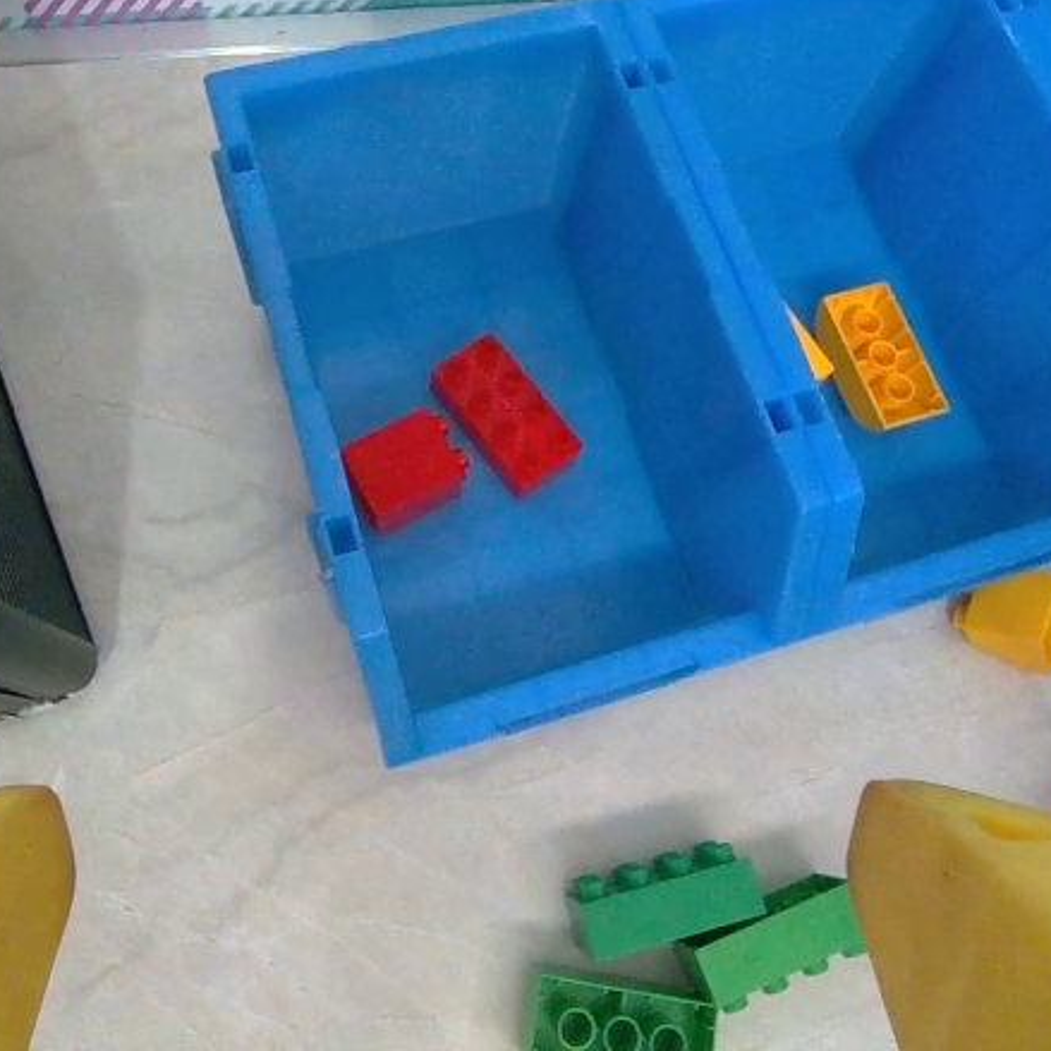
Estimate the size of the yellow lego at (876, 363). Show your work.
Actual size: about 6.4 cm
Edges: (841, 292), (906, 422)
Apparent size = sqrt((906 - 841)^2 + (422 - 292)^2) = 145 px
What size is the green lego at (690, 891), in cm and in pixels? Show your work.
Actual size: about 6.5 cm
Edges: (576, 923), (753, 874)
Apparent size = sqrt((753 - 576)^2 + (923 - 874)^2) = 184 px
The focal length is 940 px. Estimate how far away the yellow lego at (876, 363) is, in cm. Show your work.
Distance from the camera = focal length * actual size / apparent size = 940 * 6.4 / 145 = 41.5 cm
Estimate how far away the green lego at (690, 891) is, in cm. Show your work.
Distance from the camera = focal length * actual size / apparent size = 940 * 6.5 / 184 = 33.2 cm
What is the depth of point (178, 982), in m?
0.34
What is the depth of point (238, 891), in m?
0.34
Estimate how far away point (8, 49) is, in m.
0.47
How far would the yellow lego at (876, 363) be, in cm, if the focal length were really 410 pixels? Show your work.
Distance from the camera = focal length * actual size / apparent size = 410 * 6.4 / 145 = 18.1 cm
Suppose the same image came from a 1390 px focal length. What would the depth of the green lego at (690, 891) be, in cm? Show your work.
Distance from the camera = focal length * actual size / apparent size = 1390 * 6.5 / 184 = 49.1 cm
